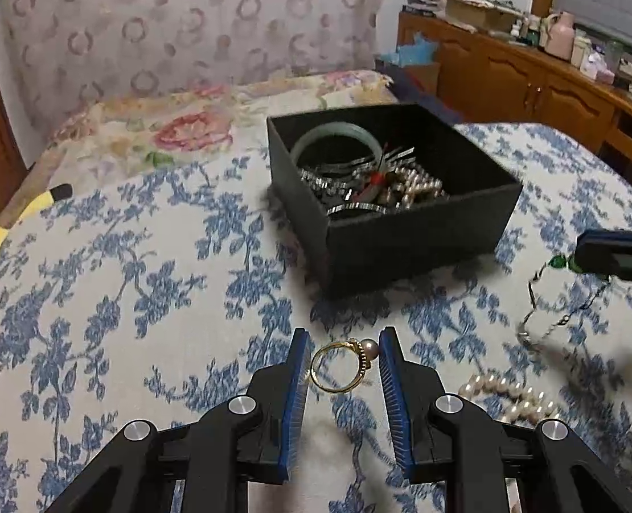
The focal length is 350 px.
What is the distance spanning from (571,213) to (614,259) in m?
0.171

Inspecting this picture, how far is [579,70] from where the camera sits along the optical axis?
41.56 inches

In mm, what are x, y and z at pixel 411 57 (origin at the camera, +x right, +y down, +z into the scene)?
(502, -1089, 1641)

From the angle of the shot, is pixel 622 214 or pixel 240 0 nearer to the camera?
pixel 622 214

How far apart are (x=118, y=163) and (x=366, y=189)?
2.883ft

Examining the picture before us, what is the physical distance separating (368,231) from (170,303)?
0.122 metres

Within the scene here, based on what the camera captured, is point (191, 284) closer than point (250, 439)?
No

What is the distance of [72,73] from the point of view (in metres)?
1.420

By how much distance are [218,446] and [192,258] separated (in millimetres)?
169

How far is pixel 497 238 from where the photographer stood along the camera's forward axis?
0.213 meters

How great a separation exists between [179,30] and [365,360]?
2050 millimetres

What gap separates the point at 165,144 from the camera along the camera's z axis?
928 millimetres

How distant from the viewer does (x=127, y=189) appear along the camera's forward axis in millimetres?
274

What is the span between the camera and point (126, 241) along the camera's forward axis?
0.232m

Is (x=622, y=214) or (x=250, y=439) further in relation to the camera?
(x=622, y=214)

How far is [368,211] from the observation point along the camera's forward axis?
0.232m

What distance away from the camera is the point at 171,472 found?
6.7 centimetres

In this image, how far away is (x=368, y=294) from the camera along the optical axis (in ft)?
0.654

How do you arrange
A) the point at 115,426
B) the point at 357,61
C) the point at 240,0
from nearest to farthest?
the point at 115,426, the point at 240,0, the point at 357,61

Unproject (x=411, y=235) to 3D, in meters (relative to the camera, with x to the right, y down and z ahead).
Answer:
(0.049, -0.011, 0.176)

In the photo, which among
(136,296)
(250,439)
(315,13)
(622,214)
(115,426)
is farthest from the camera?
(315,13)

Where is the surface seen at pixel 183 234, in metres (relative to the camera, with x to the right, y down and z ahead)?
(-0.094, -0.015, 0.235)

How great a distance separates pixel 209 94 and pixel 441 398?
4.475 ft
